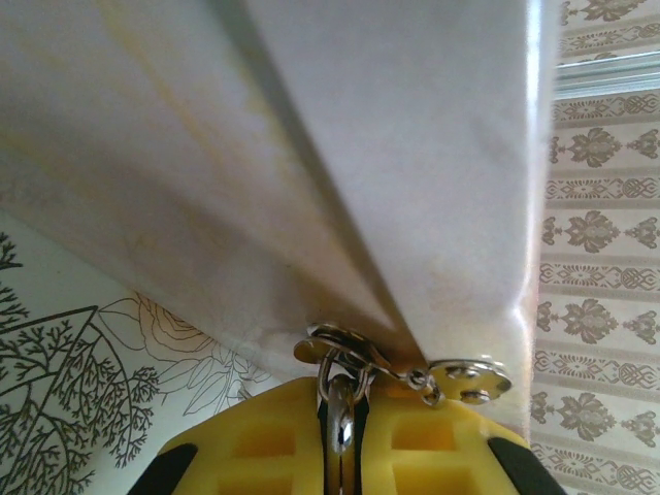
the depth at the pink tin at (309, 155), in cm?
Around 4.5 cm.
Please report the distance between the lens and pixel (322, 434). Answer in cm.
Its depth is about 6.6 cm.
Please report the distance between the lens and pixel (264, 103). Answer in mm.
It's about 42 mm away.
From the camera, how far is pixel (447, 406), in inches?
I'd say 2.9 in.
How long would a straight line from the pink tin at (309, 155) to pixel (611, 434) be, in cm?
Roughly 72.4 cm.
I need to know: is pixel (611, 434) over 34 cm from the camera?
Yes
